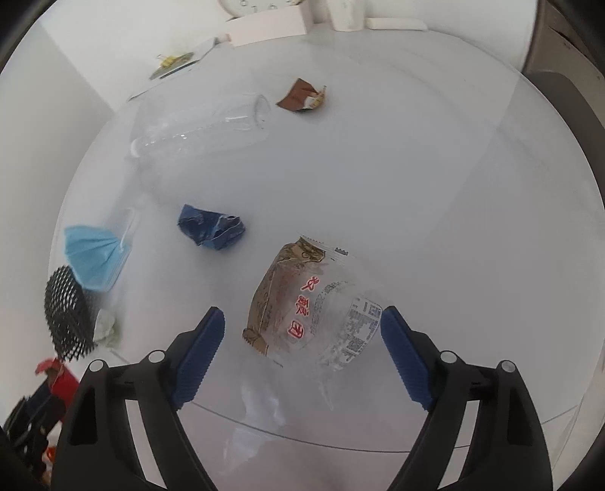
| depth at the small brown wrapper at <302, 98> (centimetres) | 24.1 |
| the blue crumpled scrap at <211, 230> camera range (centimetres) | 20.7 |
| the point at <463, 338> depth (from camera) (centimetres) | 14.4 |
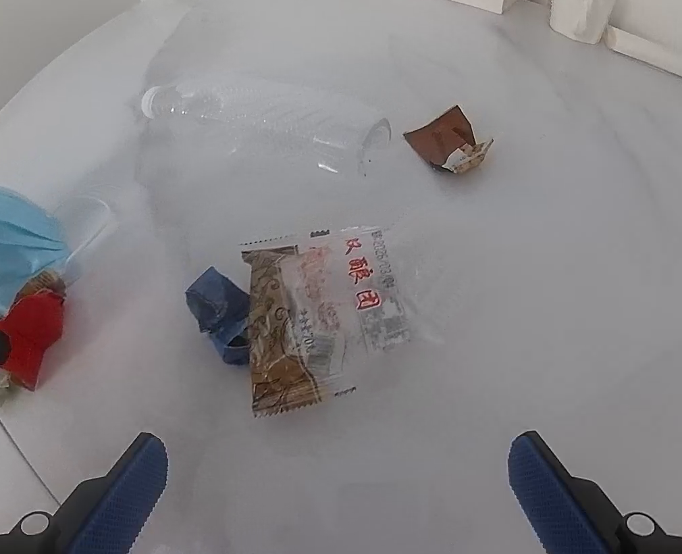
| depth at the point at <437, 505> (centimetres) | 18.3 |
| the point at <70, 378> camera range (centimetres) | 23.4 |
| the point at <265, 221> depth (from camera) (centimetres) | 28.3 |
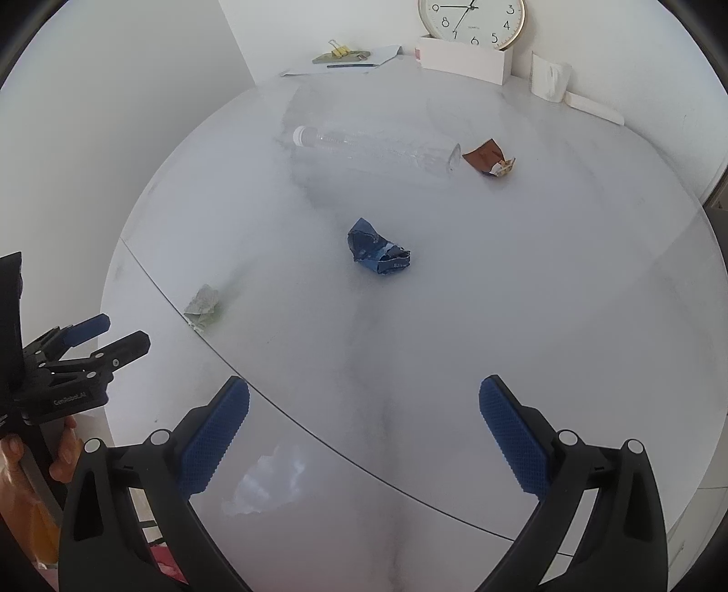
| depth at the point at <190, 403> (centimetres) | 24.4 |
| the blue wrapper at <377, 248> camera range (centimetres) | 26.3 |
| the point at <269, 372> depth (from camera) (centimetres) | 24.5 |
